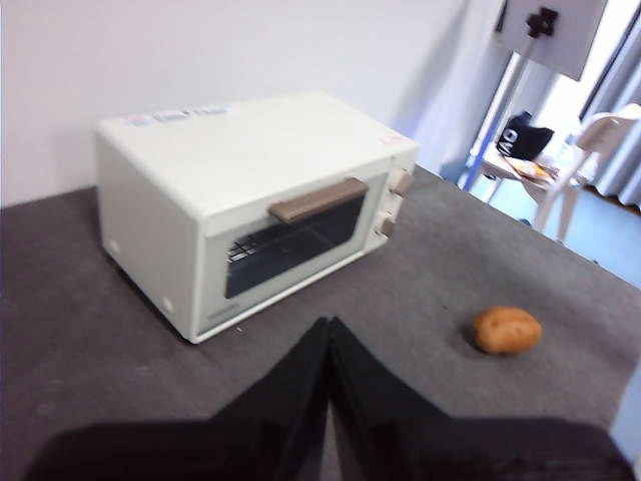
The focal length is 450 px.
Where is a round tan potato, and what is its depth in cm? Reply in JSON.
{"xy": [504, 330], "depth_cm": 59.7}
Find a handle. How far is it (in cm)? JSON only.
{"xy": [292, 210], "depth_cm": 45.8}
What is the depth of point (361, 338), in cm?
59.7
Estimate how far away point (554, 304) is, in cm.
74.4
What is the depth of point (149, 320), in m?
0.55
